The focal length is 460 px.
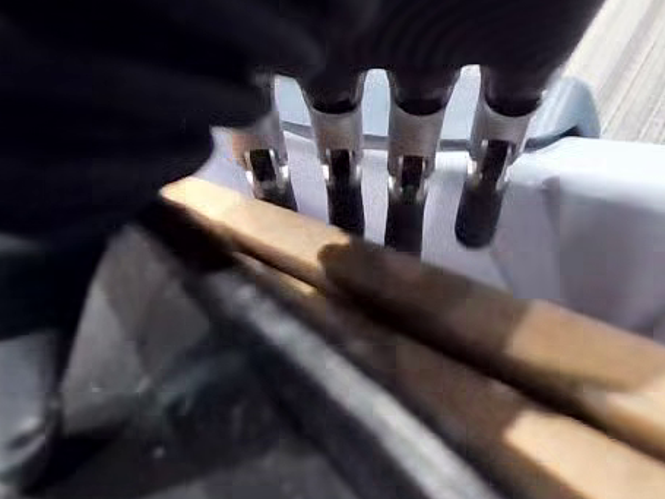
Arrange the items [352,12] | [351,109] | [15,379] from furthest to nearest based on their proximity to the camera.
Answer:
[351,109] → [15,379] → [352,12]

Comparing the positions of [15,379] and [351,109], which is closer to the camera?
[15,379]

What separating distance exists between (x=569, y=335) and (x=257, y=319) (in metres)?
0.06

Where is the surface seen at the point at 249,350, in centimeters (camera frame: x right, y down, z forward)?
(-1.6, 2.0, 9.2)

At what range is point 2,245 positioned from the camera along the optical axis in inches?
2.44

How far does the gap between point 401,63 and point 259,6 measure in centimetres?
3.7

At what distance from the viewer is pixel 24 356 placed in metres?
0.08

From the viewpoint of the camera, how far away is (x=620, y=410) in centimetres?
6.8

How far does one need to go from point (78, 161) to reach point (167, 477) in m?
0.06

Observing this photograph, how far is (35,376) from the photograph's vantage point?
0.08 metres

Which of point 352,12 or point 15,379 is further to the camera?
point 15,379

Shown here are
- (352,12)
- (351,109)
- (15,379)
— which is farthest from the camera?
(351,109)

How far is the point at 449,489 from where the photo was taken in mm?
65

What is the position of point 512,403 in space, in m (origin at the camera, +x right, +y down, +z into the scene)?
(0.028, 0.024, 0.072)

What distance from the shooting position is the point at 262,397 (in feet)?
0.29

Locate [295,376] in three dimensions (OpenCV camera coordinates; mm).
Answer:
(-6, 21, 78)

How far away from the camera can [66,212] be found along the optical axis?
0.203 ft

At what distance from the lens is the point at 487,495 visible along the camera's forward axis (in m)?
0.06

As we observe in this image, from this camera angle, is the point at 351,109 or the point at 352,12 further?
the point at 351,109

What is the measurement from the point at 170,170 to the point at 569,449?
7.0cm

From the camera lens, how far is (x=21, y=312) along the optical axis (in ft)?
0.23

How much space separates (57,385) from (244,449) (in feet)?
0.12

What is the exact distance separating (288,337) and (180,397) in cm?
3.0
